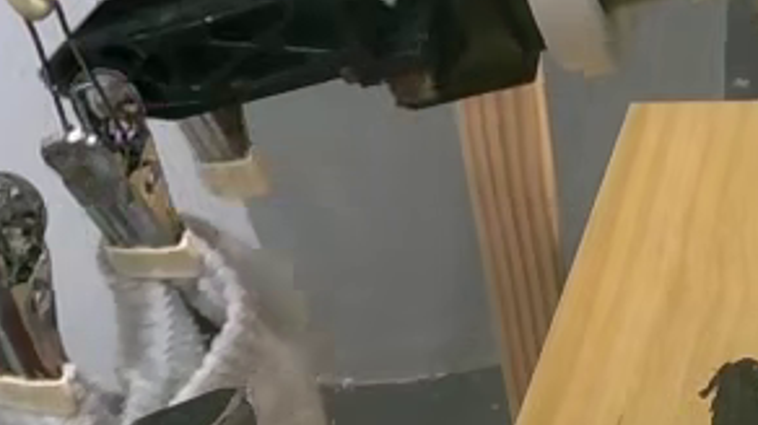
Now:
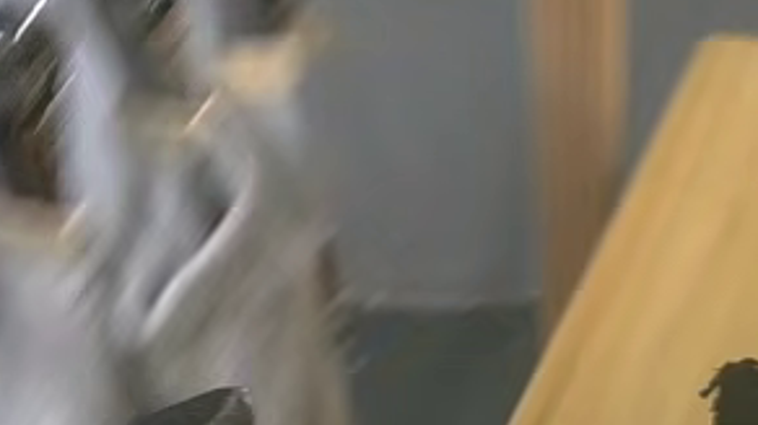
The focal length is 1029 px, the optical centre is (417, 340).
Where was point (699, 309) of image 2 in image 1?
[655, 374]
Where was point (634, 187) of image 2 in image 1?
[579, 259]
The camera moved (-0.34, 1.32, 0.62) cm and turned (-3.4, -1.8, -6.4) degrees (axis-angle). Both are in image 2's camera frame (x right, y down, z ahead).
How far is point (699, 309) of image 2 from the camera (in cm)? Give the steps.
In image 1: (655, 374)
Lens distortion: small
Corrected for the turn = (655, 374) rotated by (3.4, 1.8, 6.4) degrees = (687, 341)
Parallax in y = 341 - 309 = 32 px
Pixels from centre = 341 - 340 = 1 px
Depth = (focal length * move down - pixels from centre * move ahead) / parallax = (1029 * 1.32 - 1 * 0.62) / 32 = (1358.28 - 0.62) / 32 = 1357.66 / 32 = 42.4 cm
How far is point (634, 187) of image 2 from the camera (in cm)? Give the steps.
In image 1: (579, 259)
Lens distortion: small
Corrected for the turn = (579, 259) rotated by (3.4, 1.8, 6.4) degrees = (625, 217)
Parallax in y = 217 - 187 = 30 px
Pixels from centre = 217 - 340 = -123 px
Depth = (focal length * move down - pixels from centre * move ahead) / parallax = (1029 * 1.32 - (-123) * 0.62) / 30 = (1358.28 - (-76.26)) / 30 = 1434.54 / 30 = 47.8 cm
